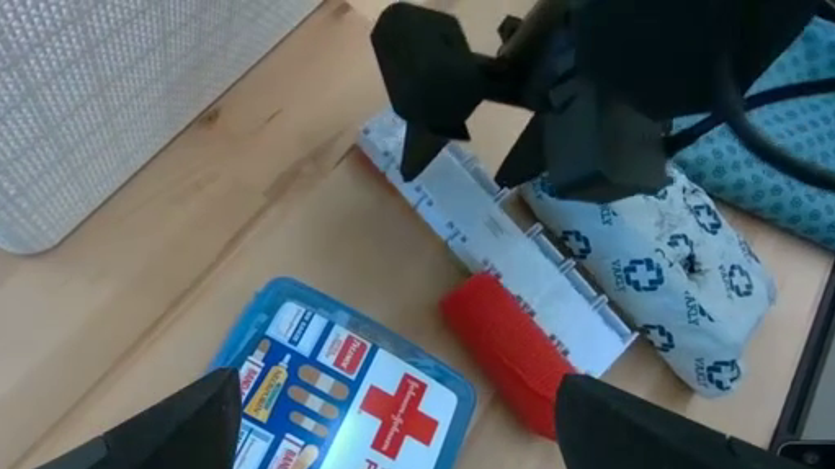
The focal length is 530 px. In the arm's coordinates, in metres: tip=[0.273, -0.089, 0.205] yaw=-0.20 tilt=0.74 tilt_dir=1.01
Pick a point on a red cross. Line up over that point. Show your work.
Red cross: pixel (396, 409)
Going straight down, the gripper lands at: (272, 445)
Offset right in the image ≈ 0.063 m
Offset up in the image ≈ 0.019 m
Image right, in the arm's axes = (cos(yaw), sin(yaw)) = (cos(-0.20), sin(-0.20)) = (0.980, -0.199)
Image up, in the arm's axes = (-sin(yaw), cos(yaw)) = (0.199, 0.980)
Move = offset right · image right + offset up · image up = 0.063 · (0.980, -0.199) + 0.019 · (0.199, 0.980) = (0.066, 0.006) m
Goal = tip + move = (0.273, -0.089) + (0.066, 0.006) = (0.339, -0.083) m
Length of the move = √(0.066² + 0.006²) = 0.066 m
Lined up already (within 0.02 m)? 0.066 ≥ 0.02, so no
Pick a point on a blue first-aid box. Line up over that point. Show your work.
Blue first-aid box: pixel (358, 407)
Going straight down, the gripper lands at: (272, 445)
Offset right in the image ≈ 0.043 m
Offset up in the image ≈ 0.020 m
Image right, in the arm's axes = (cos(yaw), sin(yaw)) = (cos(-0.20), sin(-0.20)) = (0.980, -0.199)
Image up, in the arm's axes = (-sin(yaw), cos(yaw)) = (0.199, 0.980)
Move = offset right · image right + offset up · image up = 0.043 · (0.980, -0.199) + 0.020 · (0.199, 0.980) = (0.046, 0.011) m
Goal = tip + move = (0.273, -0.089) + (0.046, 0.011) = (0.319, -0.078) m
Length of the move = √(0.046² + 0.011²) = 0.047 m
Lined up already (within 0.02 m)? 0.047 ≥ 0.02, so no
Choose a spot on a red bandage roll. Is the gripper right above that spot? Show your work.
Red bandage roll: pixel (507, 343)
Going straight down, the gripper lands at: (272, 445)
Offset right in the image ≈ 0.142 m
Offset up in the image ≈ 0.063 m
Image right, in the arm's axes = (cos(yaw), sin(yaw)) = (cos(-0.20), sin(-0.20)) = (0.980, -0.199)
Image up, in the arm's axes = (-sin(yaw), cos(yaw)) = (0.199, 0.980)
Move = offset right · image right + offset up · image up = 0.142 · (0.980, -0.199) + 0.063 · (0.199, 0.980) = (0.152, 0.033) m
Goal = tip + move = (0.273, -0.089) + (0.152, 0.033) = (0.425, -0.056) m
Length of the move = √(0.152² + 0.033²) = 0.156 m
Lined up (within 0.02 m)? 0.156 ≥ 0.02, so no
